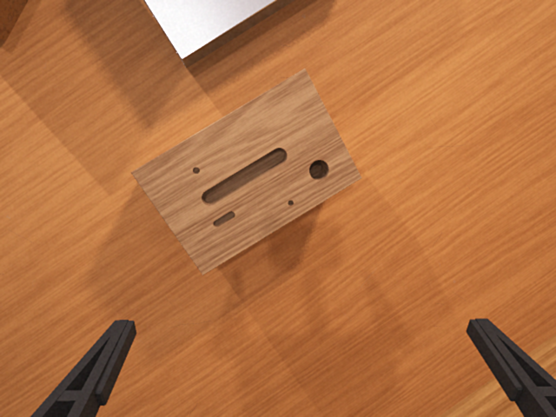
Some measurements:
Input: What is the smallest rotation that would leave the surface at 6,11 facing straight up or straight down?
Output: 90°
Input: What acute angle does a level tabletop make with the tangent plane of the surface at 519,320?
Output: 0°
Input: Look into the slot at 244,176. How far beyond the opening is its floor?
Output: 1.4cm
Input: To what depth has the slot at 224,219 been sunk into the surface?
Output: 0.6cm
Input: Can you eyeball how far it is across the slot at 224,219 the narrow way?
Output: 0.5cm
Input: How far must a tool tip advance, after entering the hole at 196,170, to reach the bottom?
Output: 0.3cm
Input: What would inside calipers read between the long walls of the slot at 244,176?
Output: 1.2cm
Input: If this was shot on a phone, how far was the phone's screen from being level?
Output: 15°
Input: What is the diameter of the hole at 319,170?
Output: 1.5cm
